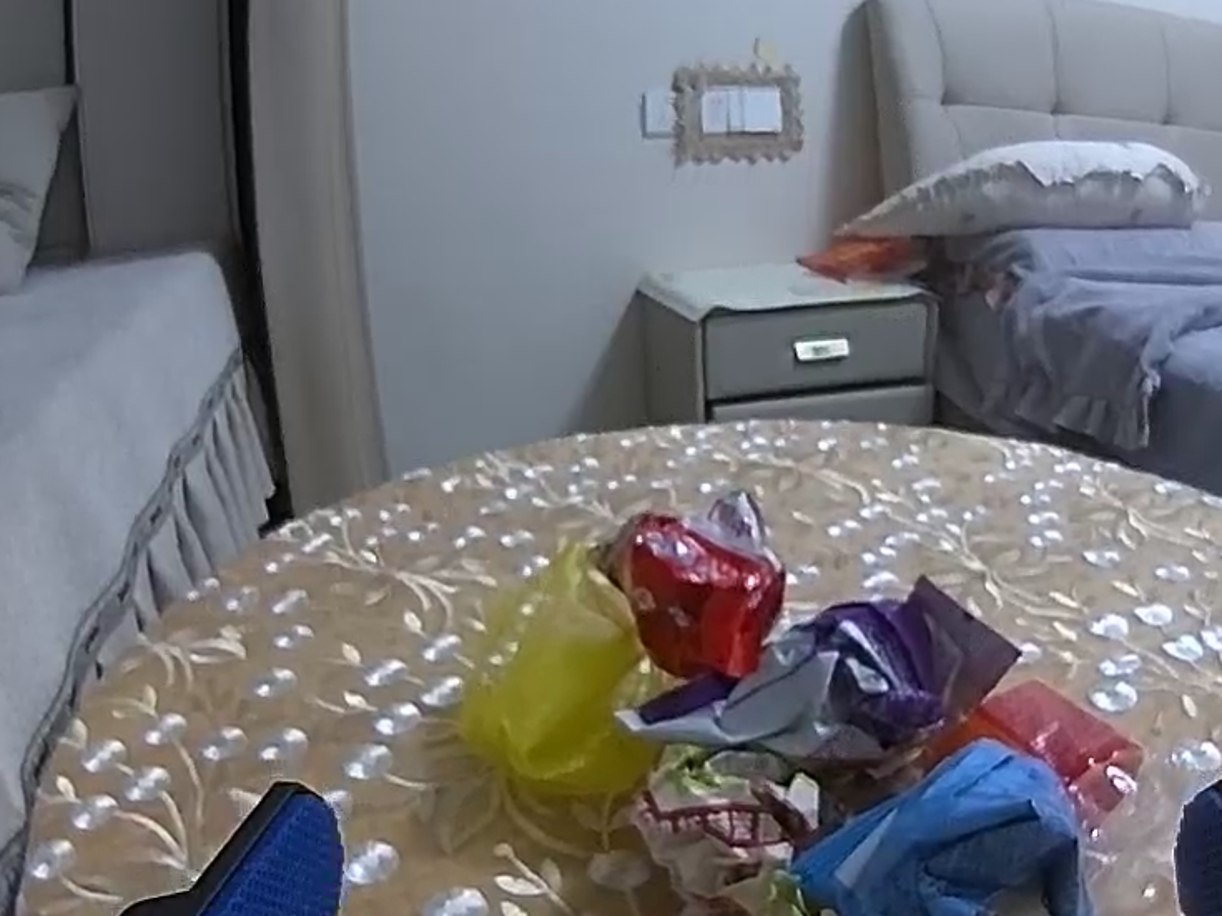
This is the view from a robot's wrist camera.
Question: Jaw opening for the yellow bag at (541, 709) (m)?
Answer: 0.070 meters

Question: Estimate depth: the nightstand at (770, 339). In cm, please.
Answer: 180.9 centimeters

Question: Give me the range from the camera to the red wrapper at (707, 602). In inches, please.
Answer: 14.9 inches

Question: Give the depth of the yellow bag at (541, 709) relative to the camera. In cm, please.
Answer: 38.2 centimeters

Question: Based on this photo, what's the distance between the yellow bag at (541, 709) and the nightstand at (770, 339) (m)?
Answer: 1.485 meters

